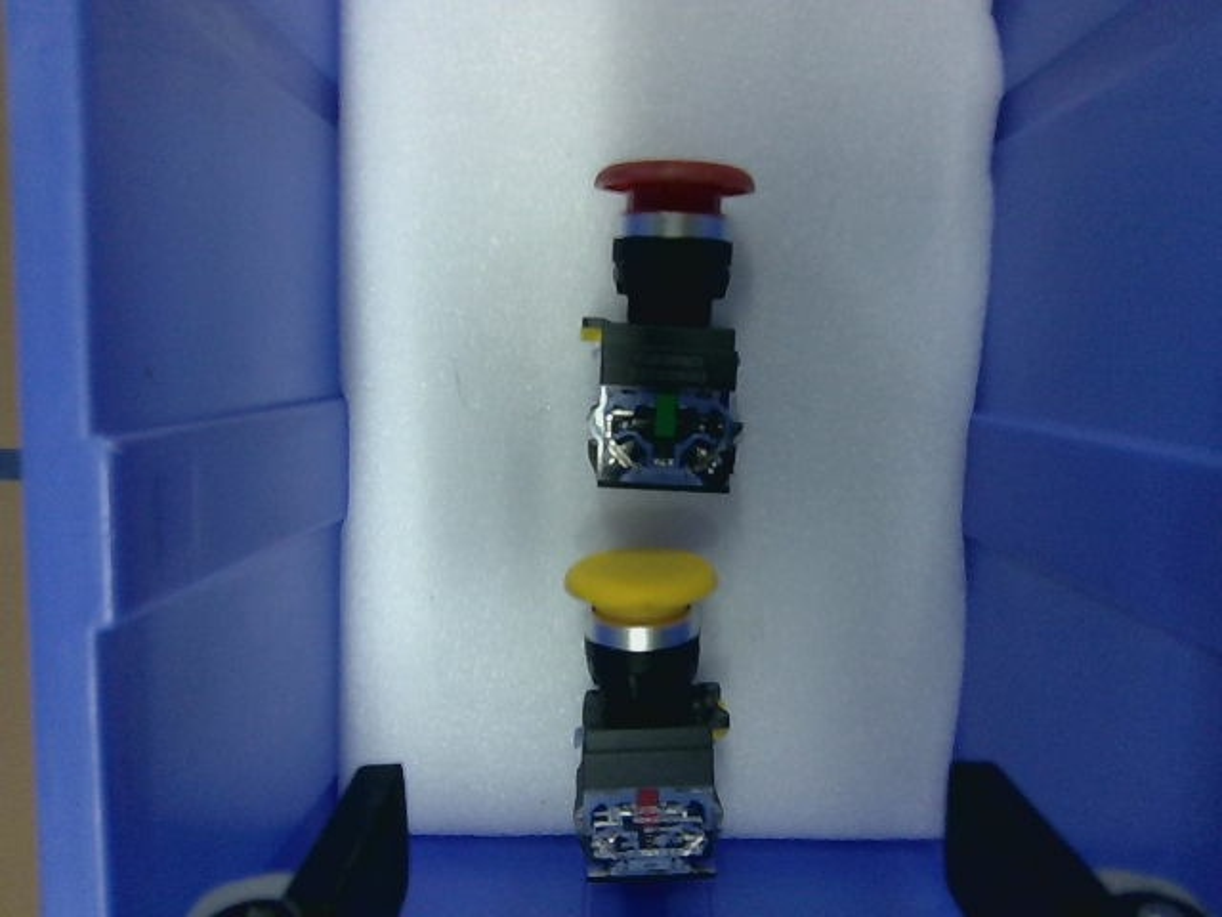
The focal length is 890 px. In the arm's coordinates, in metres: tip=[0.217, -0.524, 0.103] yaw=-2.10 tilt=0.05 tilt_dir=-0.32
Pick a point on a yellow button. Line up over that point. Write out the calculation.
Yellow button: at (634, 587)
Where the gripper would land: (670, 680)
Offset right in the image ≈ -0.009 m
Offset up in the image ≈ 0.024 m
Image right, in the arm's axes = (cos(yaw), sin(yaw)) = (cos(-2.10), sin(-2.10)) = (-0.505, -0.863)
Image up, in the arm's axes = (-sin(yaw), cos(yaw)) = (0.863, -0.505)
Move = offset right × image right + offset up × image up = -0.009 × (-0.505, -0.863) + 0.024 × (0.863, -0.505) = (0.025, -0.004) m
New position = tip + move = (0.217, -0.524) + (0.025, -0.004) = (0.242, -0.528) m
Length of the move = √(0.025² + (-0.004)²) = 0.025 m
Lined up already (within 0.02 m)? 0.025 ≥ 0.02, so no
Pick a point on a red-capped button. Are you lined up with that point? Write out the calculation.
Red-capped button: at (680, 186)
Where the gripper would land: (670, 680)
Offset right in the image ≈ 0.004 m
Offset up in the image ≈ 0.117 m
Image right, in the arm's axes = (cos(yaw), sin(yaw)) = (cos(-2.10), sin(-2.10)) = (-0.505, -0.863)
Image up, in the arm's axes = (-sin(yaw), cos(yaw)) = (0.863, -0.505)
Move = offset right × image right + offset up × image up = 0.004 × (-0.505, -0.863) + 0.117 × (0.863, -0.505) = (0.099, -0.063) m
New position = tip + move = (0.217, -0.524) + (0.099, -0.063) = (0.316, -0.587) m
Length of the move = √(0.099² + (-0.063)²) = 0.117 m
Lined up (within 0.02 m)? 0.117 ≥ 0.02, so no
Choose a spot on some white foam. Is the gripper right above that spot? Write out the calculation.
White foam: at (485, 109)
Where the gripper would land: (670, 680)
Offset right in the image ≈ -0.046 m
Offset up in the image ≈ 0.146 m
Image right, in the arm's axes = (cos(yaw), sin(yaw)) = (cos(-2.10), sin(-2.10)) = (-0.505, -0.863)
Image up, in the arm's axes = (-sin(yaw), cos(yaw)) = (0.863, -0.505)
Move = offset right × image right + offset up × image up = -0.046 × (-0.505, -0.863) + 0.146 × (0.863, -0.505) = (0.149, -0.034) m
New position = tip + move = (0.217, -0.524) + (0.149, -0.034) = (0.366, -0.558) m
Length of the move = √(0.149² + (-0.034)²) = 0.153 m
Lined up (within 0.02 m)? 0.153 ≥ 0.02, so no
